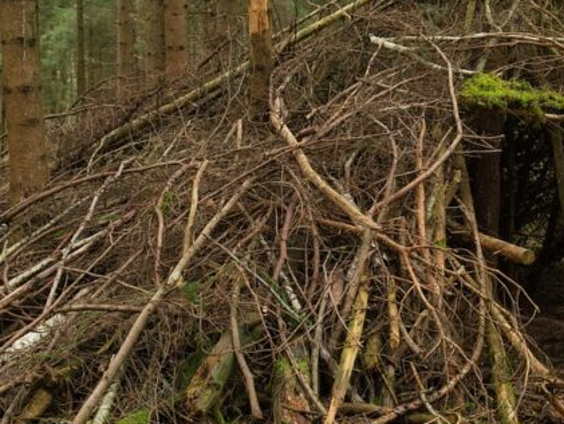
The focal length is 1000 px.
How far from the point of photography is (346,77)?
7176mm

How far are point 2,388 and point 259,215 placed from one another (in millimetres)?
1664

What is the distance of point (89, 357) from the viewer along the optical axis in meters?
5.53

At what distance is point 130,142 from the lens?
7.80 meters

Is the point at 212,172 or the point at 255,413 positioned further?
the point at 212,172

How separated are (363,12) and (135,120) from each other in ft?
6.35

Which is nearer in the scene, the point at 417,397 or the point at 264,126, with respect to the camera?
the point at 417,397

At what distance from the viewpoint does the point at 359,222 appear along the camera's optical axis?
17.6 feet

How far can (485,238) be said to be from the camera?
5.90 m

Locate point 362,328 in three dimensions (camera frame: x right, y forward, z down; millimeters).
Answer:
(442, 5511, 635)

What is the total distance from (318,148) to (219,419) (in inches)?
71.1

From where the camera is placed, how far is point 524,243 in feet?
24.4

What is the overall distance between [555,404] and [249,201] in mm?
2128

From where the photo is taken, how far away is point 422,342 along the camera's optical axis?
18.0 feet

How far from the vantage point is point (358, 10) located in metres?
7.66

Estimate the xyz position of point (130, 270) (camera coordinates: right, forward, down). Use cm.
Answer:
(-86, 599, 33)

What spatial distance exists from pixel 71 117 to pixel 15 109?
7.33ft

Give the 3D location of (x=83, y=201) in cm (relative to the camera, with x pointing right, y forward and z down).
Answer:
(-128, 680, -7)

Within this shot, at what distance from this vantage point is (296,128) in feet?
22.0

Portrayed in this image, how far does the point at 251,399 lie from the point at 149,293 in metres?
0.84
